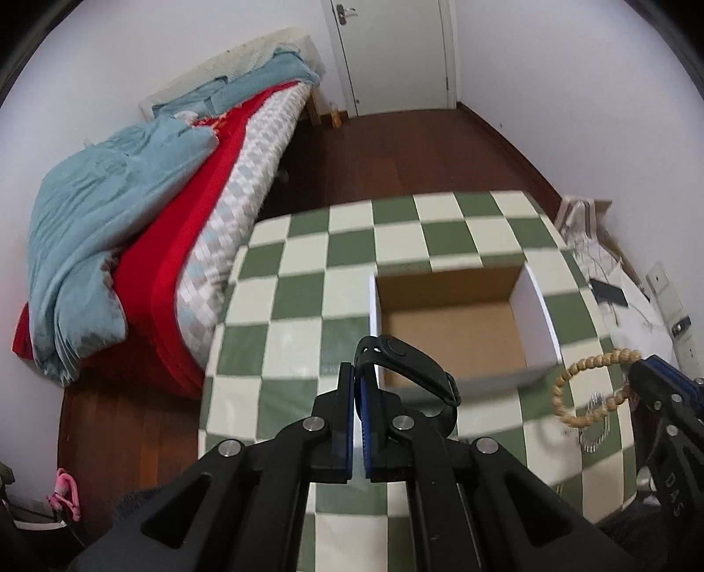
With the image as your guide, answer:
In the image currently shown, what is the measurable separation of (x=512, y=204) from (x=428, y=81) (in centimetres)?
199.1

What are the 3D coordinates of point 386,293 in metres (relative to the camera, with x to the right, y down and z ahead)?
(0.036, -0.006, 0.309)

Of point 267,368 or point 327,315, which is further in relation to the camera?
point 327,315

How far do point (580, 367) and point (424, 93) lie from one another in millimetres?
2350

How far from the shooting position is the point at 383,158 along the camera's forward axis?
1394mm

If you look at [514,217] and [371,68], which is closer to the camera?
[514,217]

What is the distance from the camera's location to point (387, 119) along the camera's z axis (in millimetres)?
1756

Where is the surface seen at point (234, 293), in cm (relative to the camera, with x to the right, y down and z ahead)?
(-19.1, -0.9, 40.1)

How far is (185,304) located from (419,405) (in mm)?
387

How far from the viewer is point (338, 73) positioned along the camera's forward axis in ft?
5.069

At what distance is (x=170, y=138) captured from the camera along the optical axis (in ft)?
1.905

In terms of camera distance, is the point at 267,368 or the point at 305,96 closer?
the point at 267,368

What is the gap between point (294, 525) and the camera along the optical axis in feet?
0.136

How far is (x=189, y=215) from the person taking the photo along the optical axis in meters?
0.494

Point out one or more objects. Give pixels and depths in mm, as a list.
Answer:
- cardboard box (457,321): 310 mm

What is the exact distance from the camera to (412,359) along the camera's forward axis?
107 millimetres

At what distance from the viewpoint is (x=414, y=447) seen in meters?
0.065

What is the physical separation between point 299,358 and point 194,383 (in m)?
0.320
